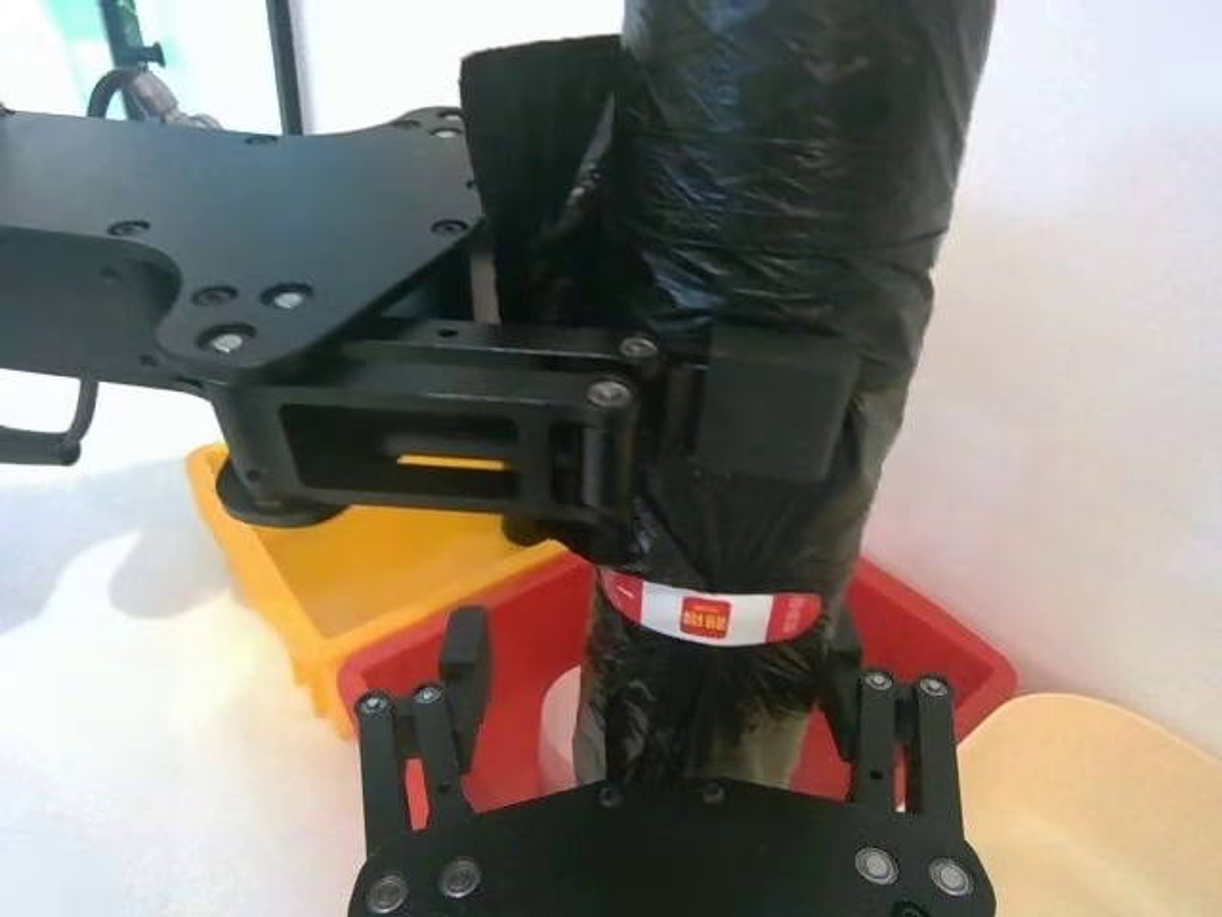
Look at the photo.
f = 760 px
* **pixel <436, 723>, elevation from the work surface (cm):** 21.1
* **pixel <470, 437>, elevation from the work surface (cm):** 26.7
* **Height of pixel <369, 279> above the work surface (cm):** 28.1
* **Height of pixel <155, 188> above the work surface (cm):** 28.2
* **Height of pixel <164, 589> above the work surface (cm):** 0.0
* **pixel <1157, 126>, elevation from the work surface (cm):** 28.1
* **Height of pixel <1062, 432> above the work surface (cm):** 16.7
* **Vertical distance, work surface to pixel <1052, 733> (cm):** 5.6
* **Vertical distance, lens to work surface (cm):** 31.9
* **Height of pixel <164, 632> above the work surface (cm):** 0.0
